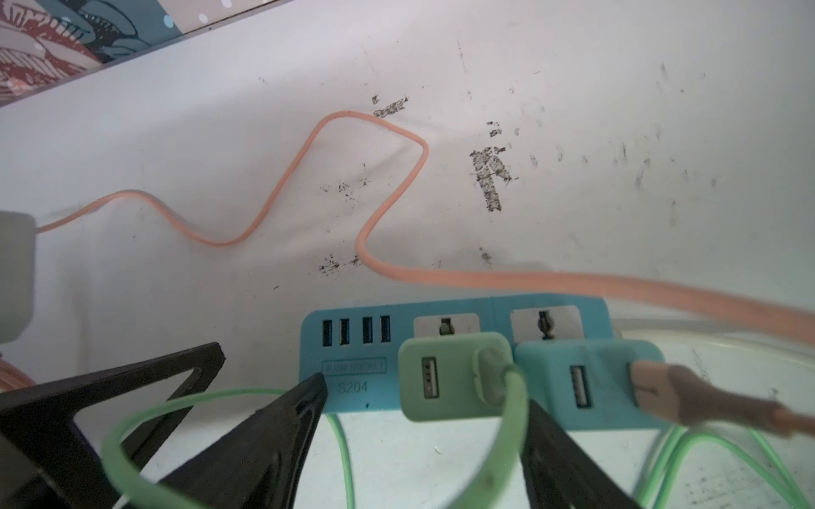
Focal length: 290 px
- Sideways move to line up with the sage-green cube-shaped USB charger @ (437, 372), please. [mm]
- About 11 millimeters to the right.
